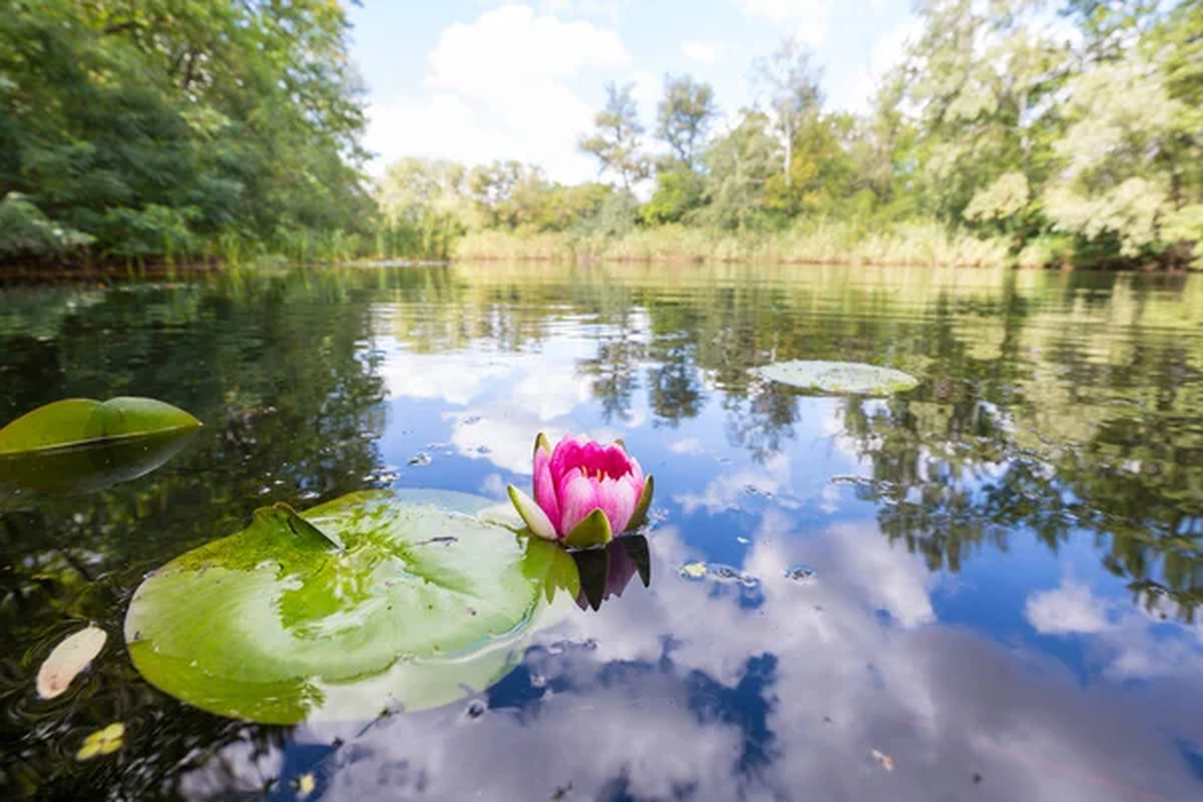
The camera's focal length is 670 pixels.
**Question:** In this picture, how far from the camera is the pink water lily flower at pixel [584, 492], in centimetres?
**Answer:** About 38.3 centimetres.

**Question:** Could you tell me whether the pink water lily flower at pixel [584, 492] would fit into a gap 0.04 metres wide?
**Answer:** no

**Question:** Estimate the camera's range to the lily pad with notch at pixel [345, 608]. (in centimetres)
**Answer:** Approximately 33.0 centimetres.

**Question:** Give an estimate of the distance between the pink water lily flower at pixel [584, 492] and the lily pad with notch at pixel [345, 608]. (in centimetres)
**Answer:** Around 13.7 centimetres, point to point.

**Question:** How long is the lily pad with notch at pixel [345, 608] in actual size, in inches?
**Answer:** It's 8.8 inches long.

